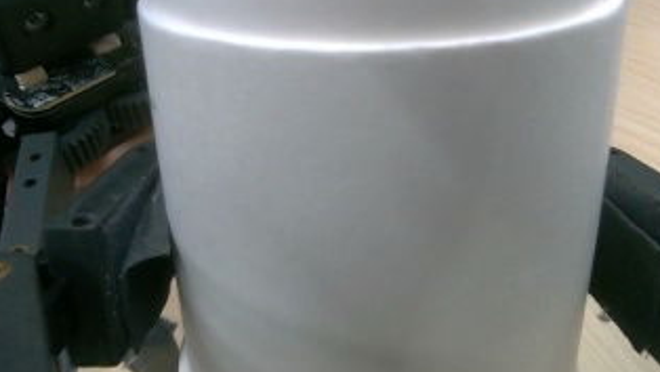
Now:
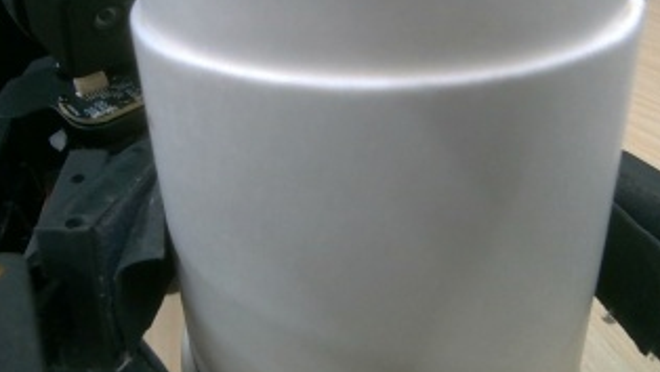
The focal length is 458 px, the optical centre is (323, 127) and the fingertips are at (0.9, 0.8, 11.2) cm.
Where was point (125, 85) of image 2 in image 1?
[62, 76]
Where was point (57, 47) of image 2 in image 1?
out of view
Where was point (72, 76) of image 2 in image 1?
[13, 73]
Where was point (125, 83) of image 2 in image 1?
[62, 75]
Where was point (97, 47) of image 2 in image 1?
[30, 46]
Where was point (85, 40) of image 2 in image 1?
[17, 42]
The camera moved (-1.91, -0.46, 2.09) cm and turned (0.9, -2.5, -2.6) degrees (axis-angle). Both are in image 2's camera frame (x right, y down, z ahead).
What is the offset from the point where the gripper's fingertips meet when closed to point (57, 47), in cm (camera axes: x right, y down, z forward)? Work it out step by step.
Same point in image 1: out of view, so can't triangulate
Depth ~ 13.0 cm
Right of the camera = (x - centre x) * depth / focal length = (57 - 323) * 13.0 / 458 = -7.6 cm
Down from the camera = (y - centre y) * depth / focal length = (47 - 127) * 13.0 / 458 = -2.3 cm
From the fingertips = (right, down, depth) - fingertips = (-7.6, -2.3, 13.0) - (0.9, 0.8, 11.2) = (-8.5, -3.1, 1.8) cm
Would the fingertips close on that exact spot? no
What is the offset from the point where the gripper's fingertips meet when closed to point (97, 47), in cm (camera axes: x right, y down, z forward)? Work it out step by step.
Same point in image 1: (30, 46)
Lens distortion: small, but there's too little parallax to triangulate reliably
Depth ~ 13.4 cm
Right of the camera = (x - centre x) * depth / focal length = (97 - 323) * 13.4 / 458 = -6.6 cm
Down from the camera = (y - centre y) * depth / focal length = (47 - 127) * 13.4 / 458 = -2.3 cm
From the fingertips = (right, down, depth) - fingertips = (-6.6, -2.3, 13.4) - (0.9, 0.8, 11.2) = (-7.5, -3.1, 2.2) cm
Would the fingertips close on that exact spot? no
